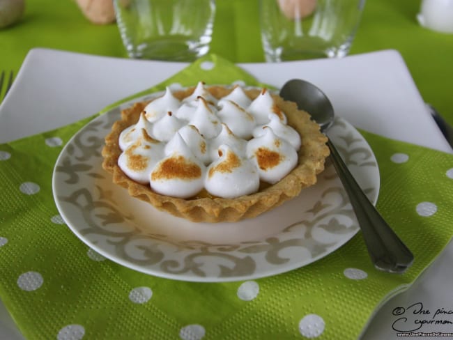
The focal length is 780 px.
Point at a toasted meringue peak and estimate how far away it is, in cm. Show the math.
Pixel: (178, 172)
Endpoints: (170, 195), (187, 145)
Apparent span = sqrt((187 - 170)^2 + (195 - 145)^2) = 53 px
Real span ≈ 2.4 cm
Depth = focal length * real span / apparent span = 780 * 2.4 / 53 = 35.3 cm
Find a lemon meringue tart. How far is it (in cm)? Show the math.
Pixel: (215, 152)
Endpoints: (102, 152), (328, 150)
Apparent span = sqrt((328 - 102)^2 + (152 - 150)^2) = 226 px
Real span ≈ 10.8 cm
Depth = focal length * real span / apparent span = 780 * 10.8 / 226 = 37.3 cm
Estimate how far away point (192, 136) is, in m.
0.37
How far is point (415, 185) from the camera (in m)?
0.39
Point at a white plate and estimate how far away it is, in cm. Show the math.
Pixel: (206, 240)
Endpoints: (58, 210), (357, 223)
Apparent span = sqrt((357 - 58)^2 + (223 - 210)^2) = 299 px
Real span ≈ 13.6 cm
Depth = focal length * real span / apparent span = 780 * 13.6 / 299 = 35.5 cm
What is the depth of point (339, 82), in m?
0.49
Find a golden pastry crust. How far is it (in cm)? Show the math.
Pixel: (221, 205)
Endpoints: (109, 171), (324, 161)
Apparent span = sqrt((324 - 109)^2 + (171 - 161)^2) = 215 px
Real span ≈ 10.0 cm
Depth = focal length * real span / apparent span = 780 * 10.0 / 215 = 36.3 cm
